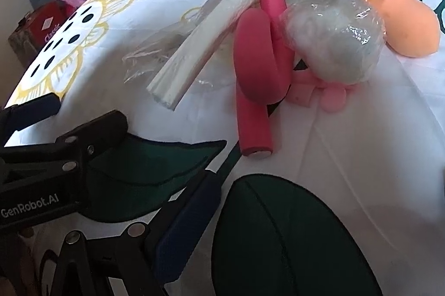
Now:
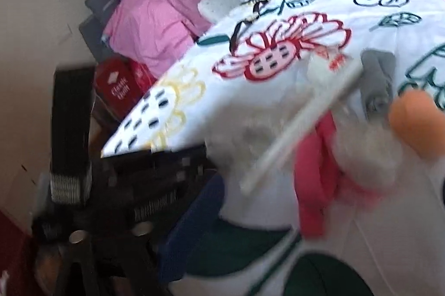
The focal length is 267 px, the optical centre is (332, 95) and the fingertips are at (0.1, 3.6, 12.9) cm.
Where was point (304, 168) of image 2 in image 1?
[249, 43]
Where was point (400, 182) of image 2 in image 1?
[374, 79]
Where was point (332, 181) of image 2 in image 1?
[286, 68]
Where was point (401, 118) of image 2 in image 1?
[376, 0]
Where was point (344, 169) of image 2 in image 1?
[304, 47]
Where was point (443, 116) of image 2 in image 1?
[424, 7]
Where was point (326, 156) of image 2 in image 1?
[276, 41]
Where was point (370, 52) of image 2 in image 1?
out of view
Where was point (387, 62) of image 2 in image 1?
out of view
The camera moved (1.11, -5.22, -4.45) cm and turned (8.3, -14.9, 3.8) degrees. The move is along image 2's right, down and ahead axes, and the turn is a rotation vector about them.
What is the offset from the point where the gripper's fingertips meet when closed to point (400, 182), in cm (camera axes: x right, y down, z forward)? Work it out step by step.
Same point in image 1: (374, 79)
Lens distortion: too large to triangulate
Depth ≈ 18.0 cm
Right of the camera ≈ 4.9 cm
Down from the camera ≈ 6.3 cm
From the fingertips = (right, down, depth) - fingertips = (4.9, 6.3, 18.0) - (0.1, 3.6, 12.9) = (4.8, 2.7, 5.1) cm
Between the fingers? no
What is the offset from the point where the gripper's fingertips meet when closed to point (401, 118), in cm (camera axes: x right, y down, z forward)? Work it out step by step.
Same point in image 1: (376, 0)
Lens distortion: small
With the camera's turn undone = (376, 0) rotated by (-8.3, 14.9, -3.8) degrees = (443, 31)
Parallax in y = 31 - 118 = -87 px
Pixels from centre = 31 - 95 = -64 px
Depth = (focal length · move down - pixels from centre · move ahead) / parallax = (267 · (-5.22) - (-64) · (-4.45)) / (-87) = (-1393.74 - 284.8) / (-87) = -1678.54 / (-87) = 19.3 cm
Right of the camera = (x - centre x) · depth / focal length = (401 - 332) · 19.3 / 267 = 5.0 cm
Down from the camera = (y - centre y) · depth / focal length = (118 - 95) · 19.3 / 267 = 1.7 cm
From the fingertips = (right, down, depth) - fingertips = (5.0, 1.7, 19.3) - (0.1, 3.6, 12.9) = (4.9, -1.9, 6.4) cm
Between the fingers? no
